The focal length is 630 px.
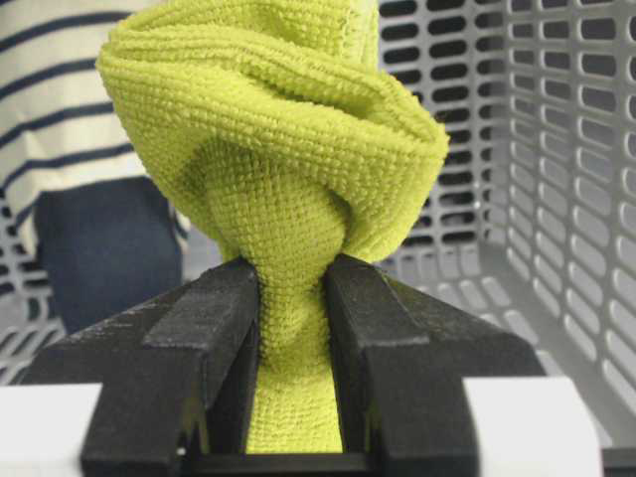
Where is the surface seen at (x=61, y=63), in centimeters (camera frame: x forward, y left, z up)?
(26.5, 10.3, 7.2)

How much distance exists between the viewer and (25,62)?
0.266 m

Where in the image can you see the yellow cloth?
(273, 169)

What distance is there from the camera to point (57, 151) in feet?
0.905

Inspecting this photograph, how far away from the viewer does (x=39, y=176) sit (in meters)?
0.280

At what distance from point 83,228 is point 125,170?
0.108 feet

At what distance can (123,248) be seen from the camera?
0.292 meters

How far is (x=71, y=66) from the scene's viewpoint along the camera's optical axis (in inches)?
10.50

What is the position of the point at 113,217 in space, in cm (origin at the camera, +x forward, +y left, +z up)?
(28.9, 8.8, 0.8)

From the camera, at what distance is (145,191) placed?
290 mm

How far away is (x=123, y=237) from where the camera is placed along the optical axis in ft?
0.955

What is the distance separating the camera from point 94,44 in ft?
0.886
